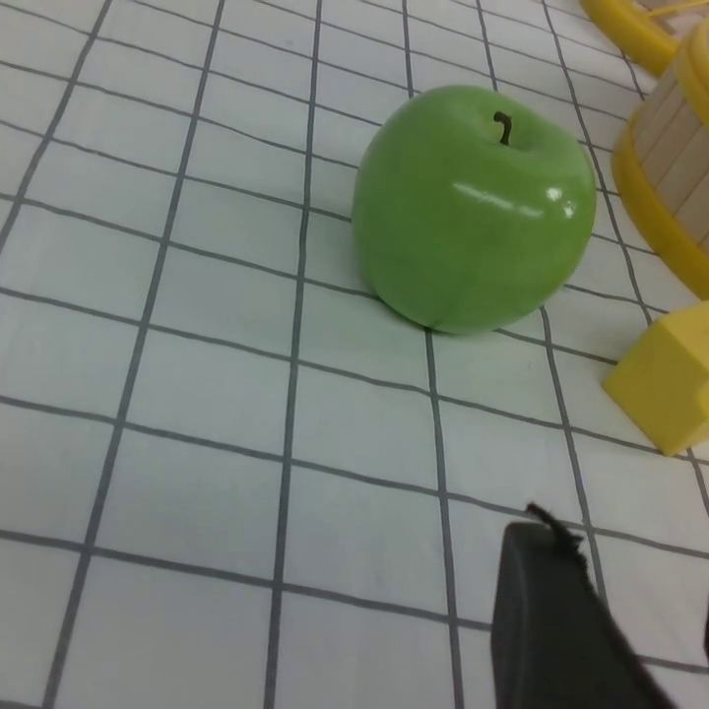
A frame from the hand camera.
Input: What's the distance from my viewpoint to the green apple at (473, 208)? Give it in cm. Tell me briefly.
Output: Depth: 26.4 cm.
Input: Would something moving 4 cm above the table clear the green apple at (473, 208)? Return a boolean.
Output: false
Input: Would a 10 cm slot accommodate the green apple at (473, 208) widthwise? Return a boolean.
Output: true
